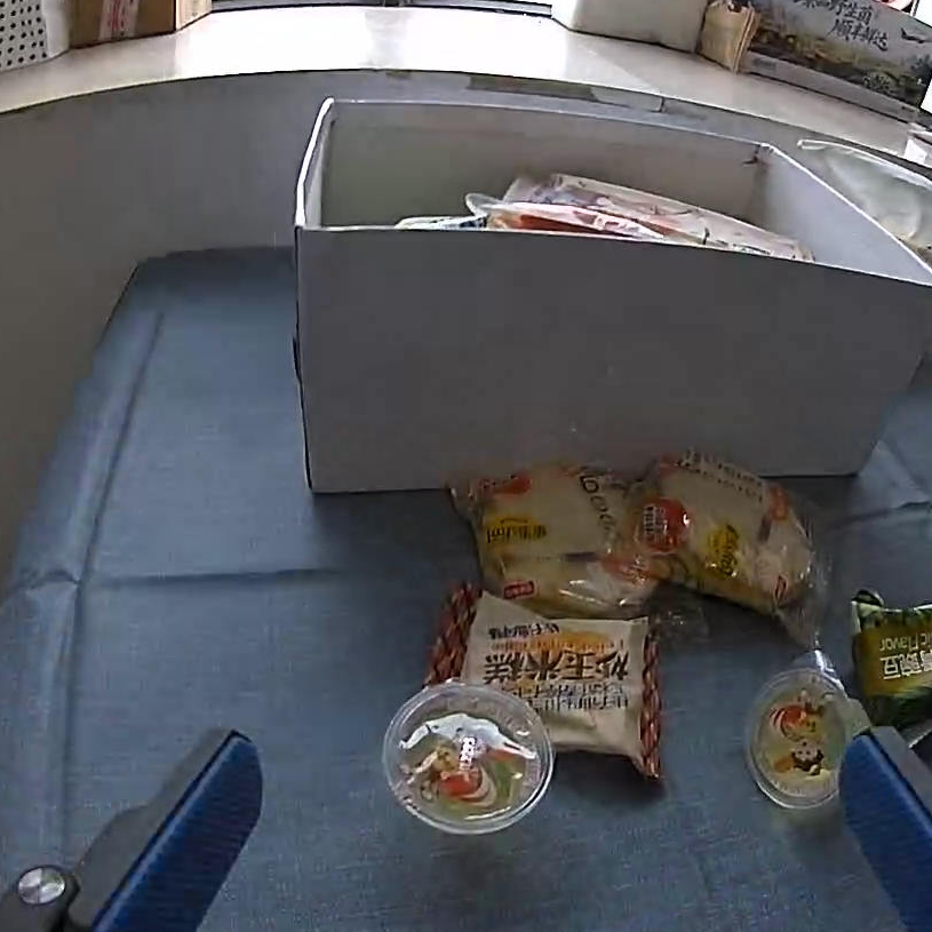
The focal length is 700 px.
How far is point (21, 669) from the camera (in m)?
0.202
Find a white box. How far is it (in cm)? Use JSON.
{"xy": [451, 355], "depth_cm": 25.3}
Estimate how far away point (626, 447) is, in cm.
31.0
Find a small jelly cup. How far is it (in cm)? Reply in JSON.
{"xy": [469, 757], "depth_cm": 19.0}
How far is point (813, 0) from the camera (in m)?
0.625
